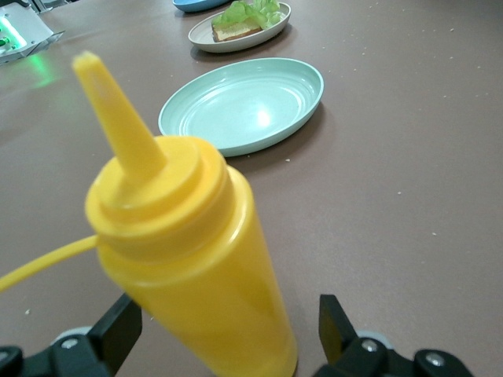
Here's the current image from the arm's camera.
<question>In the picture, does the path from the yellow squeeze bottle to the mint-green plate at x=245, y=105 go down or up? Answer in JSON.</question>
<answer>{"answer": "up"}</answer>
<question>if the gripper shifts left, is it moving toward the nozzle? Answer in JSON.</question>
<answer>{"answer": true}</answer>
<question>Which way along the image's horizontal axis does the nozzle need to go to meet the mint-green plate at x=245, y=105? Reply with left or right. Answer in JSON.</question>
<answer>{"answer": "right"}</answer>
<question>The mint-green plate at x=245, y=105 stays put; to reach it, must the nozzle move farther from the camera or closer to it? Answer in JSON.</question>
<answer>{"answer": "farther"}</answer>
<question>the move from the yellow squeeze bottle at x=170, y=211 to the nozzle at x=137, y=151 in camera left/right, up/down, forward/back? [inches] Positive means right and up and forward. Answer in JSON.</question>
<answer>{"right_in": -0.3, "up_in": 0.5, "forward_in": 0.0}</answer>
